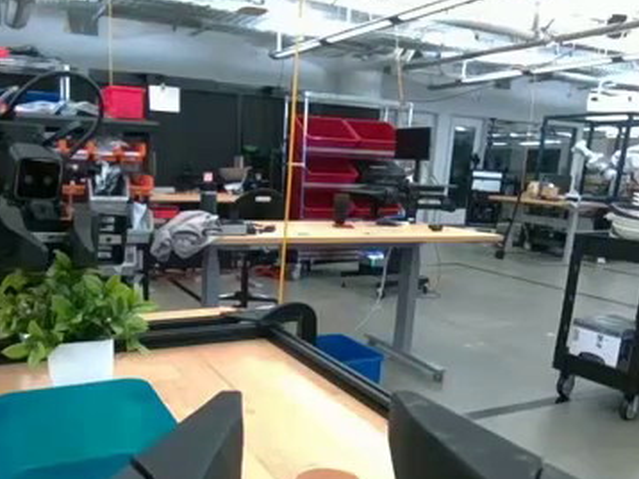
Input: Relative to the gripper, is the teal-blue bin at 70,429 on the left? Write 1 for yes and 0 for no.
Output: 1
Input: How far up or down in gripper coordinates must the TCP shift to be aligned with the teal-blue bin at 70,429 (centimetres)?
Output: 20.5 centimetres down.
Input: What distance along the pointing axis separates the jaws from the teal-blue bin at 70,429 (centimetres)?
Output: Approximately 32.5 centimetres.
